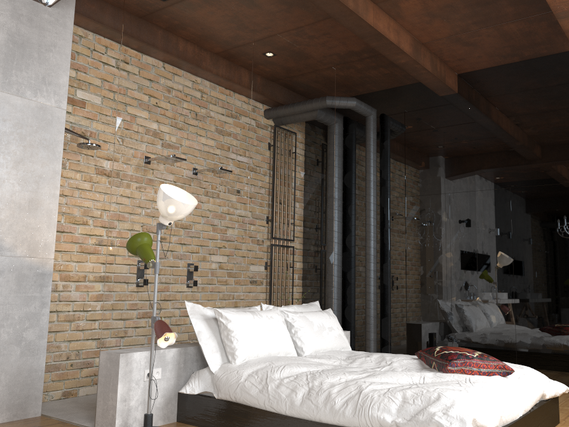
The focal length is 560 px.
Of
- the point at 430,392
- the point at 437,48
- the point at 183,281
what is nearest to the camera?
the point at 430,392

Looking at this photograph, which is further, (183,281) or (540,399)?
(183,281)

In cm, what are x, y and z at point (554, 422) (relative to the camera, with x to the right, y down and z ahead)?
(189, 146, 394)

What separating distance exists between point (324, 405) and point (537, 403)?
5.17 feet

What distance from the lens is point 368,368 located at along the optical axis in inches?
161

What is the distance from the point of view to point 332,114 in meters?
6.19

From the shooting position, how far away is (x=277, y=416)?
3416 mm

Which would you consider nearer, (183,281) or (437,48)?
(183,281)

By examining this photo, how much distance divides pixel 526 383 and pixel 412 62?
126 inches

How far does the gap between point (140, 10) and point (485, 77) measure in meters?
3.85

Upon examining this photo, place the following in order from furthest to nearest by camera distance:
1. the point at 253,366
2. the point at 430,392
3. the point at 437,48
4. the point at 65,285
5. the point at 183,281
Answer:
the point at 437,48
the point at 65,285
the point at 183,281
the point at 253,366
the point at 430,392

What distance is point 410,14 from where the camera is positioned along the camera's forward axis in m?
4.99

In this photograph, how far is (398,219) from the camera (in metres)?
6.60

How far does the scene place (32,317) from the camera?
4027 mm

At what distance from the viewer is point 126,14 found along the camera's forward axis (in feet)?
13.3

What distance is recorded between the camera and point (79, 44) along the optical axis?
4.93 metres

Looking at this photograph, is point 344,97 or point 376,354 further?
point 344,97

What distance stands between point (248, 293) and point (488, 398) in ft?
7.63

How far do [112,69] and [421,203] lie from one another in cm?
360

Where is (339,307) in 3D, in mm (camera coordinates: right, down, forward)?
(662, 1124, 6750)

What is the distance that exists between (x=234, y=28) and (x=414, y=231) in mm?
3065

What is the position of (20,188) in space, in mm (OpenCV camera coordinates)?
(-1861, -180, 4003)

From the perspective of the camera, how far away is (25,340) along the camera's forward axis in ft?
13.1
